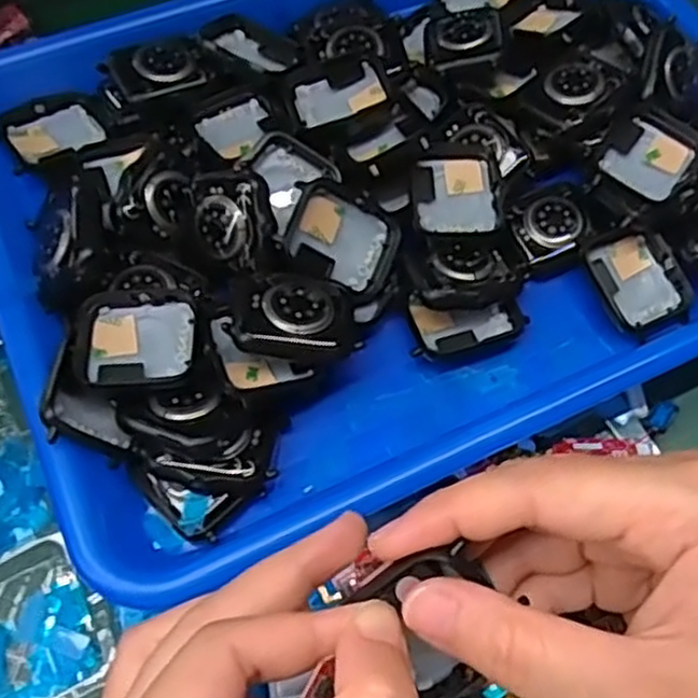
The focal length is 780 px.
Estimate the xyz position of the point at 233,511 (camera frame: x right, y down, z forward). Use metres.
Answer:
(-0.039, 0.055, 0.270)

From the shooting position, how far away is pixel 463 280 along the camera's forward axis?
0.29 meters

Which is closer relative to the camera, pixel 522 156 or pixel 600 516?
pixel 600 516

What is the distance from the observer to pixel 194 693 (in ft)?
0.54

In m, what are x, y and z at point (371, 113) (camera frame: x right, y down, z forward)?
(0.009, -0.095, 0.320)

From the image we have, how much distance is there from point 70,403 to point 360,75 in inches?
6.85

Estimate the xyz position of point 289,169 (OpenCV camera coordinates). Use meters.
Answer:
(-0.023, -0.071, 0.315)

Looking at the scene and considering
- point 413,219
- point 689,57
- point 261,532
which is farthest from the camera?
point 689,57

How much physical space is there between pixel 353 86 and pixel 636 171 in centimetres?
12.1

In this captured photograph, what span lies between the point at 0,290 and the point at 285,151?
117 mm

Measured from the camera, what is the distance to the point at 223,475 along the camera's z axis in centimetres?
26.2

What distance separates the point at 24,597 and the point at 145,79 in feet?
0.67

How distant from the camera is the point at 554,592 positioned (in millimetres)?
211

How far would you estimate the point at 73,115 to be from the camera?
1.155 feet

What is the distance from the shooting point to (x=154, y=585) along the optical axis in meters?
0.24

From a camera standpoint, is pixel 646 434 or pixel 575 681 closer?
pixel 575 681

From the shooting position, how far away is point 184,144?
0.33 meters

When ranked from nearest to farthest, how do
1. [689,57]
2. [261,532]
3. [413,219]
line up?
1. [261,532]
2. [413,219]
3. [689,57]

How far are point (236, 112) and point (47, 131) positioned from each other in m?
0.08

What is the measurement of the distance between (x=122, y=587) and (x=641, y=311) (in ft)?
0.70

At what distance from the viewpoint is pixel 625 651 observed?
0.17 metres

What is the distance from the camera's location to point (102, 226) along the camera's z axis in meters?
0.30
